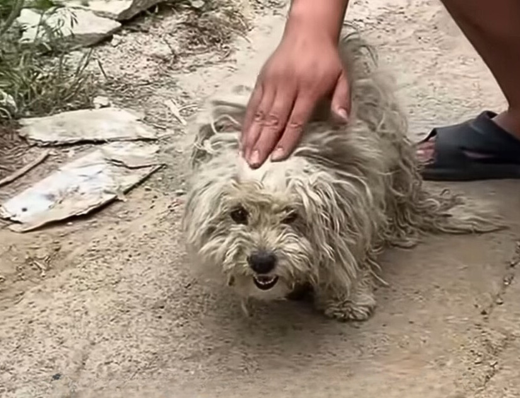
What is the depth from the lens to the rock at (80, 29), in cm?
269.7
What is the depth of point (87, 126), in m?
2.30
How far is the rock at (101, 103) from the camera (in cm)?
241.4
